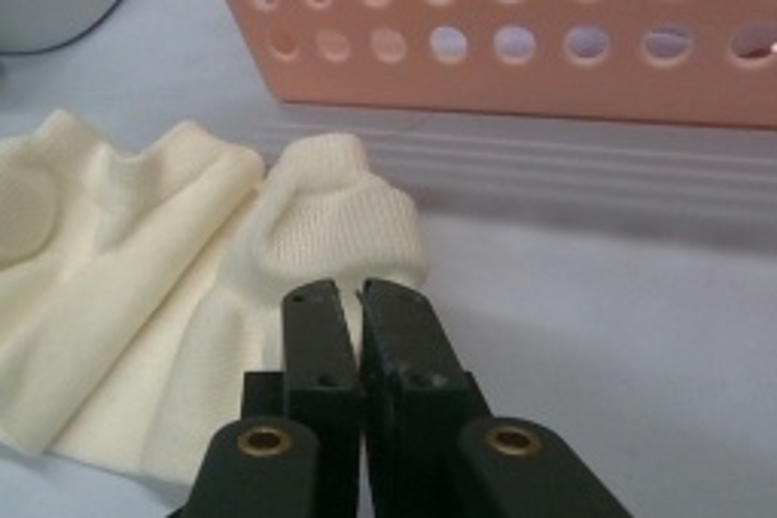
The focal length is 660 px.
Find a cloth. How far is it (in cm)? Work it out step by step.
Pixel: (71, 324)
Endpoints: (124, 470), (149, 148)
Apparent span = √((149 − 124)² + (470 − 148)²) = 323 px
Actual span ≈ 7.2 cm
Distance = focal length × actual span / apparent span = 660 × 7.2 / 323 = 14.7 cm
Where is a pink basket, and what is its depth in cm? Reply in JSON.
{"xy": [696, 31], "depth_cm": 12.5}
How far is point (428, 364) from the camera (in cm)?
7.6
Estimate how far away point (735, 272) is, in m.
0.123
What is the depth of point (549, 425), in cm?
11.8
